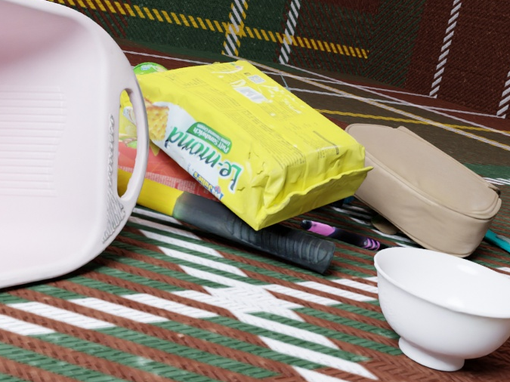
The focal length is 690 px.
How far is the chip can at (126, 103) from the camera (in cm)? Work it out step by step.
Opposite edges: (156, 62), (120, 140)
True size across the line of sight ≈ 10.8 cm
Apparent size = √((156 - 120)² + (140 - 62)²) = 86 px
Depth = focal length · true size / apparent size = 690 · 10.8 / 86 = 86.7 cm
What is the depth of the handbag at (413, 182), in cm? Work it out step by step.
Opposite edges: (345, 129), (489, 226)
True size across the line of sight ≈ 20.9 cm
Apparent size = √((489 - 345)² + (226 - 129)²) = 174 px
Depth = focal length · true size / apparent size = 690 · 20.9 / 174 = 82.9 cm
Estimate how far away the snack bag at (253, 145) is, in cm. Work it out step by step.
Opposite edges: (162, 70), (326, 204)
True size across the line of sight ≈ 21.4 cm
Apparent size = √((326 - 162)² + (204 - 70)²) = 212 px
Depth = focal length · true size / apparent size = 690 · 21.4 / 212 = 69.7 cm
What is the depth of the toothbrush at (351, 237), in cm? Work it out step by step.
Opposite edges: (301, 222), (386, 248)
True size across the line of sight ≈ 8.8 cm
Apparent size = √((386 - 301)² + (248 - 222)²) = 89 px
Depth = focal length · true size / apparent size = 690 · 8.8 / 89 = 68.2 cm
